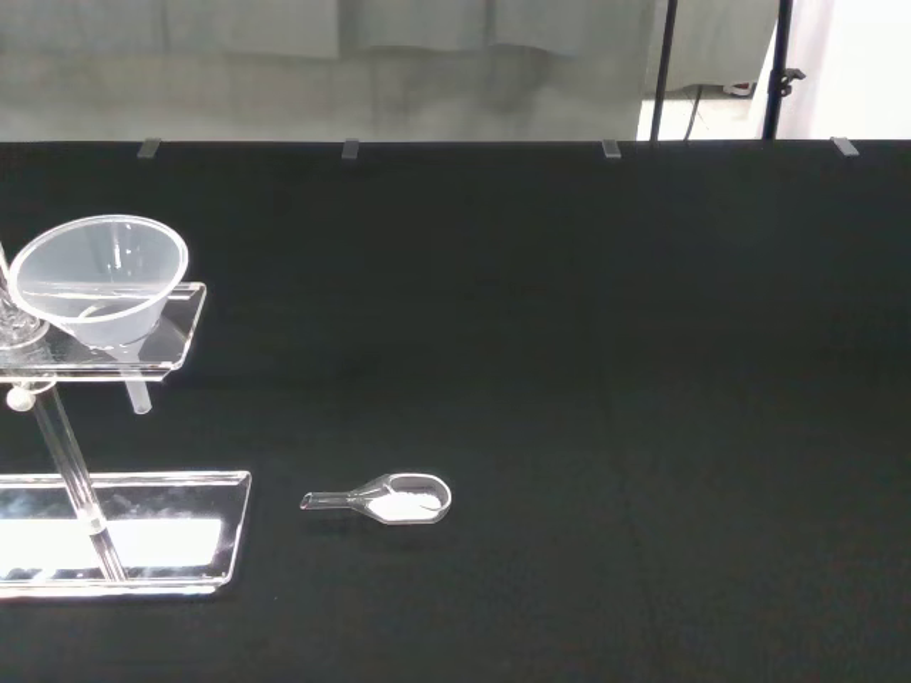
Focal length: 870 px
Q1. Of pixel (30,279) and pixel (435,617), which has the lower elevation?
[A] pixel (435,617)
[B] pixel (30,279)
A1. [A]

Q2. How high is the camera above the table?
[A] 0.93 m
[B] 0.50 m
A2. [B]

